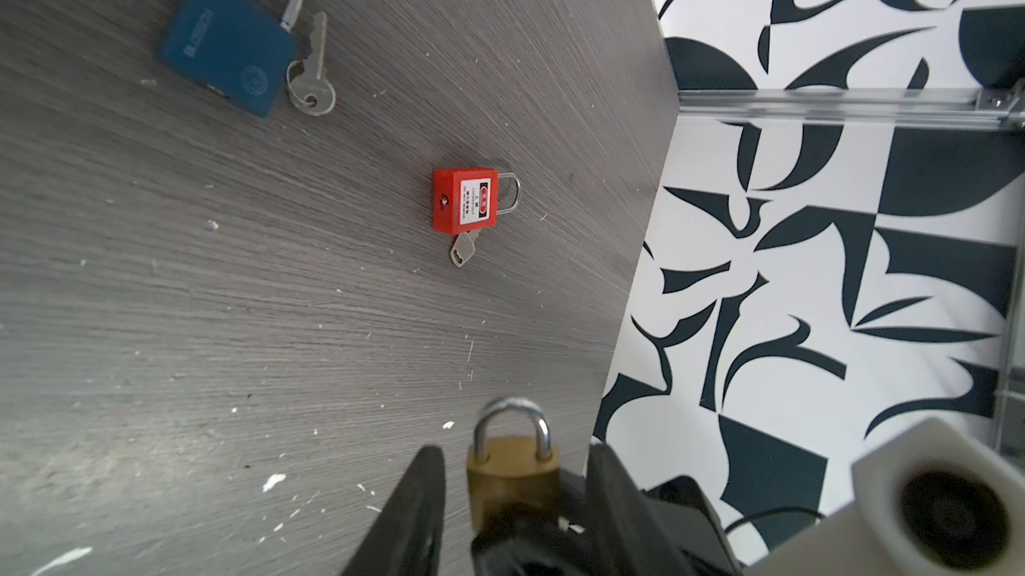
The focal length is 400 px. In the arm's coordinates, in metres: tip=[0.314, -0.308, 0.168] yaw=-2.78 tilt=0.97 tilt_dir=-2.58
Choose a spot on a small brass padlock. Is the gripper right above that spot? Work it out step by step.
Small brass padlock: at (513, 473)
Where the gripper would land: (507, 474)
Gap right in the image ~ -0.003 m
Gap up in the image ~ 0.004 m
Image right, in the arm's axes = (cos(yaw), sin(yaw)) = (cos(-2.78), sin(-2.78)) = (-0.935, -0.354)
Image up, in the arm's axes = (-sin(yaw), cos(yaw)) = (0.354, -0.935)
Move = gap right * image right + gap up * image up = -0.003 * (-0.935, -0.354) + 0.004 * (0.354, -0.935) = (0.004, -0.003) m
Goal = tip + move = (0.314, -0.308) + (0.004, -0.003) = (0.318, -0.311) m
Length of the move = sqrt(0.004**2 + (-0.003)**2) = 0.005 m
Lined up (within 0.02 m)? 0.005 < 0.02, so yes
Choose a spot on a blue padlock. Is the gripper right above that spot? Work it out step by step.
Blue padlock: at (227, 49)
Where the gripper would land: (507, 474)
Gap right in the image ~ 0.014 m (measured in the arm's xy plane; from this camera angle, the point appears left of the landing spot)
Gap up in the image ~ 0.097 m
Image right, in the arm's axes = (cos(yaw), sin(yaw)) = (cos(-2.78), sin(-2.78)) = (-0.935, -0.354)
Image up, in the arm's axes = (-sin(yaw), cos(yaw)) = (0.354, -0.935)
Move = gap right * image right + gap up * image up = 0.014 * (-0.935, -0.354) + 0.097 * (0.354, -0.935) = (0.021, -0.096) m
Goal = tip + move = (0.314, -0.308) + (0.021, -0.096) = (0.335, -0.404) m
Length of the move = sqrt(0.021**2 + (-0.096)**2) = 0.098 m
Lined up (within 0.02 m)? 0.098 >= 0.02, so no
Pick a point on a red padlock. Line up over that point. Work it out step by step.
Red padlock: at (464, 201)
Where the gripper would land: (507, 474)
Gap right in the image ~ 0.136 m (measured in the arm's xy plane; from this camera angle, the point appears left of the landing spot)
Gap up in the image ~ 0.023 m
Image right, in the arm's axes = (cos(yaw), sin(yaw)) = (cos(-2.78), sin(-2.78)) = (-0.935, -0.354)
Image up, in the arm's axes = (-sin(yaw), cos(yaw)) = (0.354, -0.935)
Move = gap right * image right + gap up * image up = 0.136 * (-0.935, -0.354) + 0.023 * (0.354, -0.935) = (-0.119, -0.070) m
Goal = tip + move = (0.314, -0.308) + (-0.119, -0.070) = (0.195, -0.378) m
Length of the move = sqrt((-0.119)**2 + (-0.070)**2) = 0.138 m
Already lined up (within 0.02 m)? 0.138 >= 0.02, so no
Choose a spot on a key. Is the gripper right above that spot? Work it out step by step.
Key: at (461, 248)
Where the gripper would land: (507, 474)
Gap right in the image ~ 0.153 m (measured in the arm's xy plane; from this camera angle, the point appears left of the landing spot)
Gap up in the image ~ -0.015 m (measured in the arm's xy plane; from this camera angle, the point appears above the landing spot)
Image right, in the arm's axes = (cos(yaw), sin(yaw)) = (cos(-2.78), sin(-2.78)) = (-0.935, -0.354)
Image up, in the arm's axes = (-sin(yaw), cos(yaw)) = (0.354, -0.935)
Move = gap right * image right + gap up * image up = 0.153 * (-0.935, -0.354) + (-0.015) * (0.354, -0.935) = (-0.148, -0.040) m
Goal = tip + move = (0.314, -0.308) + (-0.148, -0.040) = (0.166, -0.348) m
Length of the move = sqrt((-0.148)**2 + (-0.040)**2) = 0.153 m
Lined up (within 0.02 m)? 0.153 >= 0.02, so no
